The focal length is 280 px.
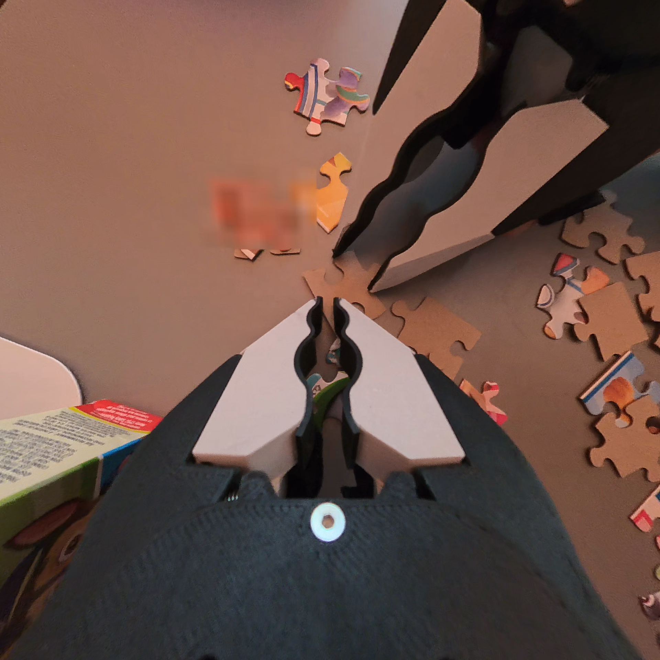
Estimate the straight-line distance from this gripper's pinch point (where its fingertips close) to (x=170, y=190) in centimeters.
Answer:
11.4

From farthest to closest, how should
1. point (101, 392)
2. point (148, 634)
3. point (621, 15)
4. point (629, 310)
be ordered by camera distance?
point (629, 310)
point (101, 392)
point (621, 15)
point (148, 634)

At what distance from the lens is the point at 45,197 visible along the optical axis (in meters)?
0.15

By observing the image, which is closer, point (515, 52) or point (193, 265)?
point (515, 52)

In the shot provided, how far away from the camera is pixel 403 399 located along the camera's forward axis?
0.08 m

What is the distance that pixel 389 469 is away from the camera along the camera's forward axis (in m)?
0.07

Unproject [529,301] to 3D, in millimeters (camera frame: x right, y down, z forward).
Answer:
(119, -17, 166)

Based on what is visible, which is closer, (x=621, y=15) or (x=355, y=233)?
(x=621, y=15)

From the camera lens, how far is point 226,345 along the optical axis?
0.499 feet

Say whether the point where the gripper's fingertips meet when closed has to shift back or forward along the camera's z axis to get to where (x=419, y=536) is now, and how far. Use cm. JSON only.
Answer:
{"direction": "back", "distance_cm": 10.4}

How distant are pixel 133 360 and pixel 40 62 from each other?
188mm

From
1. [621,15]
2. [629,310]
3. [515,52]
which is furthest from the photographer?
[629,310]

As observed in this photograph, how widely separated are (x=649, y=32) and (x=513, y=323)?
120 millimetres

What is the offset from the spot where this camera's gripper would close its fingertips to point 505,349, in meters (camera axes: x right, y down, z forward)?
(0.102, 0.027, 0.010)

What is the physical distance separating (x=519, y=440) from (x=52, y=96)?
33.4cm

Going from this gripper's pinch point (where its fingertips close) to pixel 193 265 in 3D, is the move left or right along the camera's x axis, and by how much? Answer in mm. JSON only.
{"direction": "left", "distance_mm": 77}

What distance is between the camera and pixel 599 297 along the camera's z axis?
166 mm

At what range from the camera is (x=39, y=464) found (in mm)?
79

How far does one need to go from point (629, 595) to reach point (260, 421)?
0.23 m

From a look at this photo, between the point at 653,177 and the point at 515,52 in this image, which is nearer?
the point at 515,52

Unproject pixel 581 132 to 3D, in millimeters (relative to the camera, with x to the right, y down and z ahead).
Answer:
(79, -62, 87)

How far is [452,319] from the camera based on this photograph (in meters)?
0.16

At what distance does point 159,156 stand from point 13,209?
0.274ft

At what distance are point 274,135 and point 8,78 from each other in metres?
0.16

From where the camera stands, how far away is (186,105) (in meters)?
0.17

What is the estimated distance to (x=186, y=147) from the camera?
6.44 inches

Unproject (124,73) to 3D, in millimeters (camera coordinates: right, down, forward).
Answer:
(-124, -154, 166)
